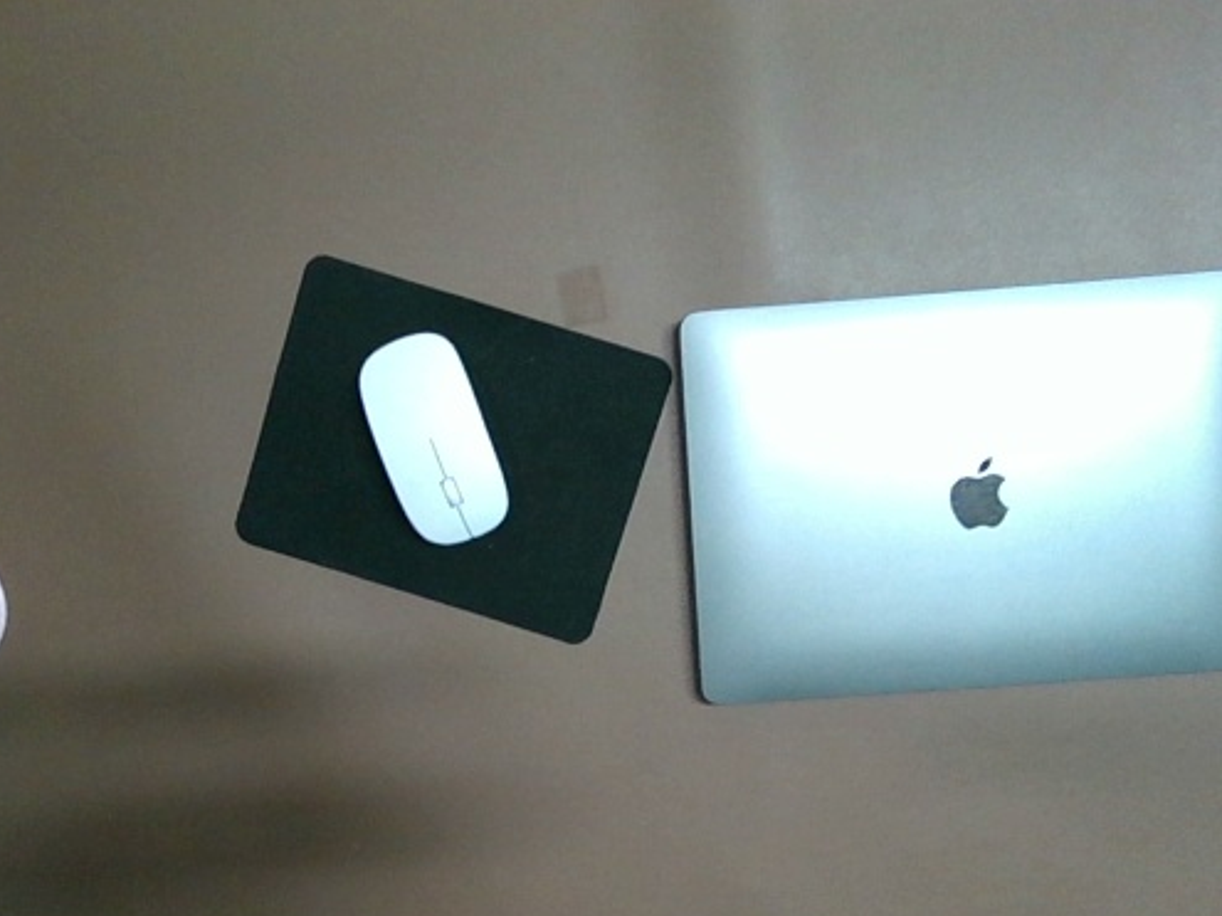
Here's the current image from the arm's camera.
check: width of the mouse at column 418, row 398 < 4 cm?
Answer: no
